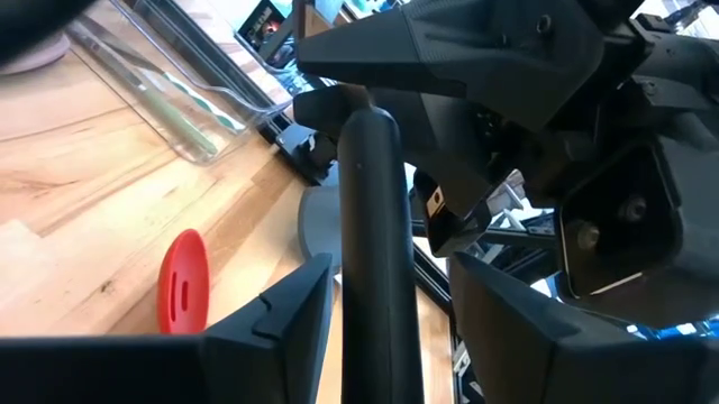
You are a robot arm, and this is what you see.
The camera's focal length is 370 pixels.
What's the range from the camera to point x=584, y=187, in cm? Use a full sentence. Point x=584, y=187 appears at a camera distance of 13.2 centimetres.
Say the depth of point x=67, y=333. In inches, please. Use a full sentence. Looking through the camera, point x=67, y=333 is about 9.1 inches away.
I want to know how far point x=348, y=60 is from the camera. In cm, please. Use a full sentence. From where the picture was taken, point x=348, y=60 is about 10.8 centimetres away.
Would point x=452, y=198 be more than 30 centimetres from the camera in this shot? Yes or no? No.
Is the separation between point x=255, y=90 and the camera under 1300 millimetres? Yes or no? Yes.
